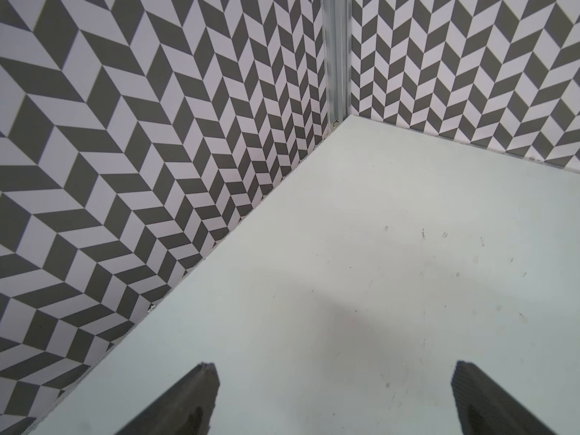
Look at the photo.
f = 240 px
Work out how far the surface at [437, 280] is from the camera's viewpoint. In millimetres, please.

Approx. 231 millimetres

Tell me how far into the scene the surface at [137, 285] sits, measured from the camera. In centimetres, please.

Approx. 32.1 centimetres

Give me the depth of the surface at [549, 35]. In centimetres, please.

Approx. 26.3 centimetres

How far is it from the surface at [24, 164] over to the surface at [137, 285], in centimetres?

Approx. 16.4 centimetres

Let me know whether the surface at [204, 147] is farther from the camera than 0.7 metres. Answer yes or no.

No

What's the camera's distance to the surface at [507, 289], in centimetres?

Approx. 21.4 centimetres

